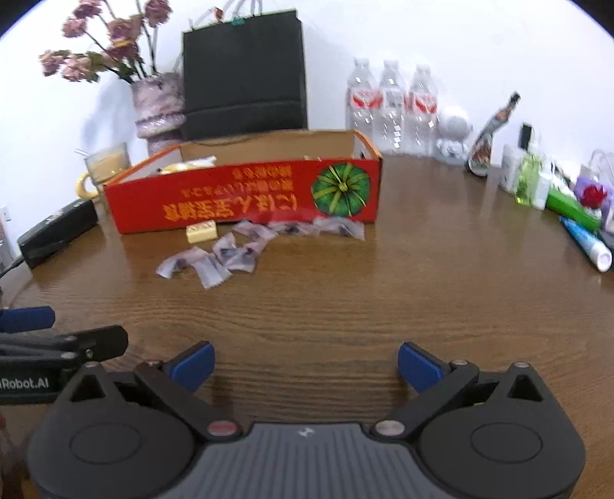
Question: Assess: is the green pumpkin narrow enough for a finger spread of 0.04 m?
[1] Yes
[2] No
Answer: [2]

Question: Left or right: which way does the green pumpkin travel to reach the small yellow block @ <205, 231> in this shot?
[1] right
[2] left
Answer: [2]

Question: The red cardboard box @ <303, 175> is where the small yellow block @ <205, 231> has to end up. Which way does it move, left or right?
[1] right
[2] left
Answer: [1]

